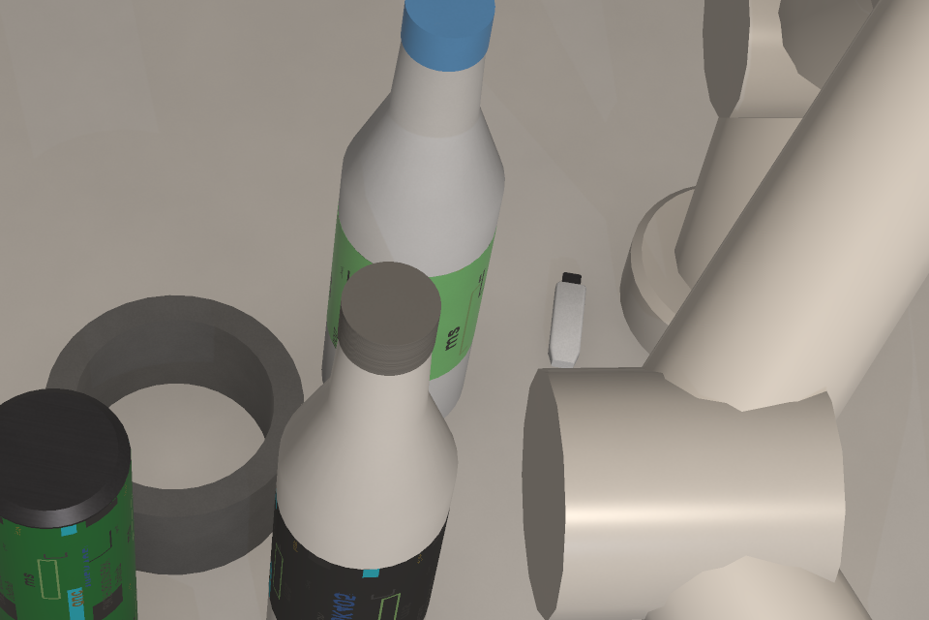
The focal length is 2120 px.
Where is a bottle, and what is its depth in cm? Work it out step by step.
Location: (426, 181)
Edge pixels: (341, 183), (498, 215)
Size in the image = √((498 − 341)² + (215 − 183)²) = 160 px
Real size ≈ 5.8 cm
Distance from the camera = focal length × real size ÷ size in the image = 2120 × 5.8 ÷ 160 = 76.8 cm
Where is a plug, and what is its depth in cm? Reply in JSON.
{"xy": [567, 321], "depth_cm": 90.6}
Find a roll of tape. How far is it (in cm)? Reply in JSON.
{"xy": [211, 362], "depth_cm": 85.9}
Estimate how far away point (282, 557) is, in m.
0.738
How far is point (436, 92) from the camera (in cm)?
71.5
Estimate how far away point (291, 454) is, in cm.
69.5
